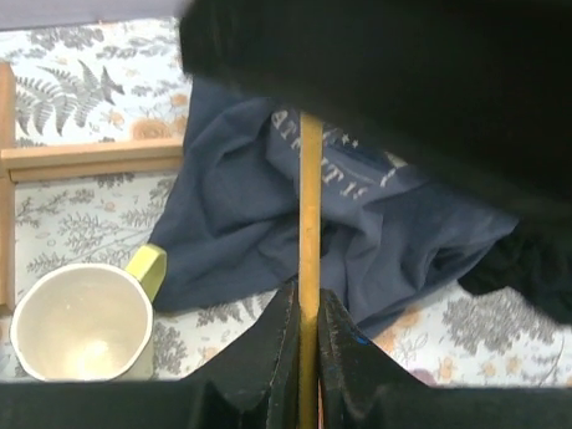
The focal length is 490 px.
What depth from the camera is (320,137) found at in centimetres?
12.6

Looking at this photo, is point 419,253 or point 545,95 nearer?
point 545,95

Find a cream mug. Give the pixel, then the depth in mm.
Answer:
[81, 322], 326 mm

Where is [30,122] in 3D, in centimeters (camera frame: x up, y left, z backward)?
(9.4, 26.3, -52.0)

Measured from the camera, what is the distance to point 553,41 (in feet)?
0.17

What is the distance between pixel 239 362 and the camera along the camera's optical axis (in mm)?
87

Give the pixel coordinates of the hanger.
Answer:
(309, 188)

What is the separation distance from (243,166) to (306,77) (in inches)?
15.96

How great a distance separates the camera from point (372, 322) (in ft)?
1.48

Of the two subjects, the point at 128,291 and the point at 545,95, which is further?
the point at 128,291

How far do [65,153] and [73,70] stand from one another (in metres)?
0.16

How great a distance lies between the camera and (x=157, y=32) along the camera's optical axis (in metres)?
0.62

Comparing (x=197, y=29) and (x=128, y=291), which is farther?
(x=128, y=291)

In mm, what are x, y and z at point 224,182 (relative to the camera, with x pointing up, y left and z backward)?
(30, 58, -468)

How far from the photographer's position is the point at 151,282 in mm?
367

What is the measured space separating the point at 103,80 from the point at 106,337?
347mm

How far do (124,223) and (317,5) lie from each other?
0.43m

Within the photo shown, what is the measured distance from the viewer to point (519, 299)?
0.51 metres

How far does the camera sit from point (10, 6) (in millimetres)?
587
